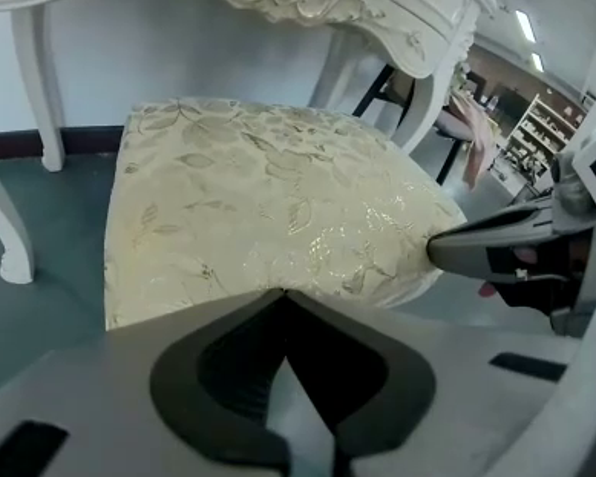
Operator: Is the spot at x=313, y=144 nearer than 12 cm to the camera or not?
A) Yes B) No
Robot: B) No
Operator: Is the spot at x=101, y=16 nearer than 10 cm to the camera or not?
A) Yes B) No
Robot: B) No
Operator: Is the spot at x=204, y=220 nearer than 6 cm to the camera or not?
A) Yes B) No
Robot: B) No
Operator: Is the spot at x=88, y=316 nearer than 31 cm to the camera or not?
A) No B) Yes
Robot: A) No
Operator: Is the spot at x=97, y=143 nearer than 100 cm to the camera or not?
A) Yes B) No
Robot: A) Yes
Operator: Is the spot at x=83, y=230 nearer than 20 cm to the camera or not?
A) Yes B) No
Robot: B) No
